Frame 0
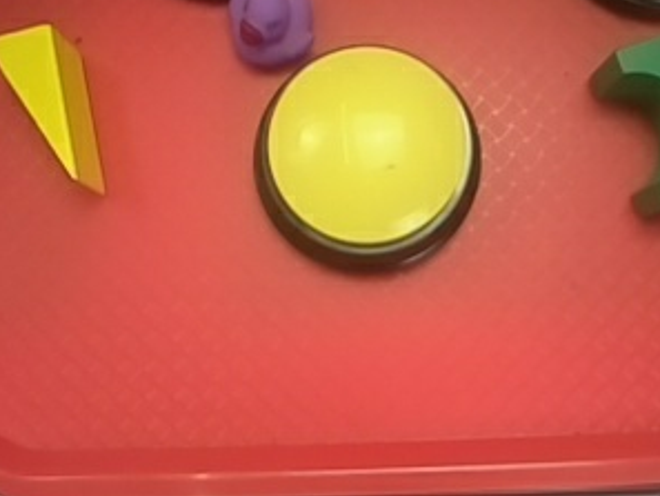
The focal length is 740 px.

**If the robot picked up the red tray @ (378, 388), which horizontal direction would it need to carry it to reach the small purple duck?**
left

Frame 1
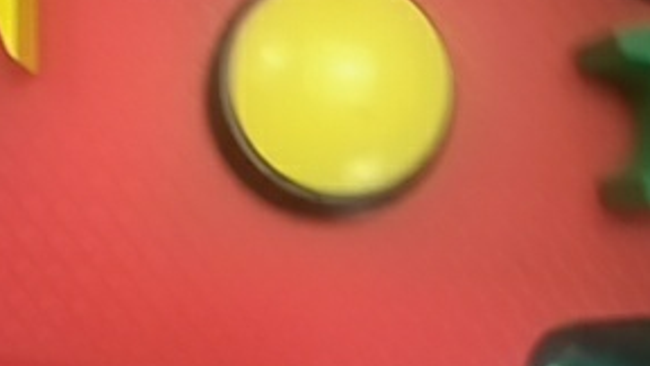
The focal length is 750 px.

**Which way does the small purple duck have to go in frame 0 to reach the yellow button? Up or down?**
down

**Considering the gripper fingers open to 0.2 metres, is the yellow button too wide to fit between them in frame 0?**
no

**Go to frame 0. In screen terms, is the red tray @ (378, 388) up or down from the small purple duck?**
down

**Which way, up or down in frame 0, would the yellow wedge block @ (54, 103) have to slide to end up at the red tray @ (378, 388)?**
down

